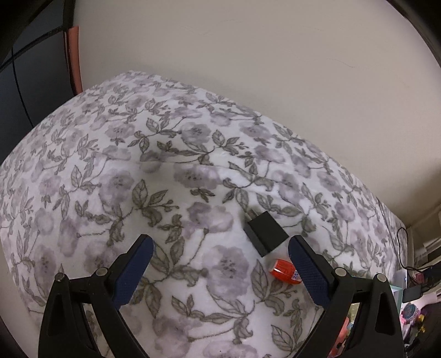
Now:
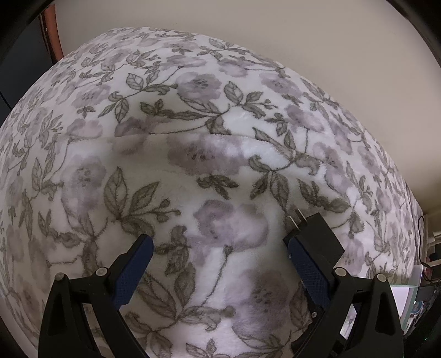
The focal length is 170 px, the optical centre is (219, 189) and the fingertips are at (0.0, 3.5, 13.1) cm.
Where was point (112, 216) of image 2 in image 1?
[136, 206]
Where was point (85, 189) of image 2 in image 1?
[119, 189]
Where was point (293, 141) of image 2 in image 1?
[256, 169]
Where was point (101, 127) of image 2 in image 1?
[130, 153]
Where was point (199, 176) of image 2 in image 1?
[191, 188]
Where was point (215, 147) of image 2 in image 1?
[202, 173]
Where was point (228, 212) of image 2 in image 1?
[207, 209]
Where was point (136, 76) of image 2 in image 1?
[153, 121]
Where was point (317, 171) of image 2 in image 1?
[271, 188]
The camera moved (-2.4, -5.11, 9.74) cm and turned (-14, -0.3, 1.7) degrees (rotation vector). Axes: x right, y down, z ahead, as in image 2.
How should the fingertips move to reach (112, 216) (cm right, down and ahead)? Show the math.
In image 1: (136, 206)
Lens distortion: noticeable, but triangulation still works here
With the camera's turn undone = (136, 206) rotated by (14, 0.3, -1.7) degrees = (137, 167)
Disparity in y = 167 - 216 = -49 px
Pixels from centre = 167 - 189 = -22 px
Depth = (focal length * move down - pixels from centre * move ahead) / disparity = (170 * (-5.11) - (-22) * 9.74) / (-49) = (-868.7 - (-214.28)) / (-49) = -654.42 / (-49) = 13.4 cm
Right of the camera: about -10.1 cm
Down from the camera: about 2.6 cm
From the fingertips = (right, down, depth) - fingertips = (-10.1, 2.6, 13.4) - (0.0, 3.5, 13.1) = (-10.1, -0.9, 0.3) cm
Between the fingers? no
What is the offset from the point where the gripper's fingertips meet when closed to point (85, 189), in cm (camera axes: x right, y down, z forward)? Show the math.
In image 1: (119, 189)
Lens distortion: noticeable, but triangulation still works here
With the camera's turn undone = (119, 189) rotated by (14, 0.3, -1.7) degrees = (117, 150)
Disparity in y = 150 - 189 = -39 px
Pixels from centre = 150 - 189 = -39 px
Depth = (focal length * move down - pixels from centre * move ahead) / disparity = (170 * (-5.11) - (-39) * 9.74) / (-39) = (-868.7 - (-379.86)) / (-39) = -488.84 / (-39) = 12.5 cm
Right of the camera: about -12.8 cm
Down from the camera: about 0.0 cm
From the fingertips = (right, down, depth) - fingertips = (-12.8, 0.0, 12.5) - (0.0, 3.5, 13.1) = (-12.8, -3.5, -0.6) cm
Between the fingers? no
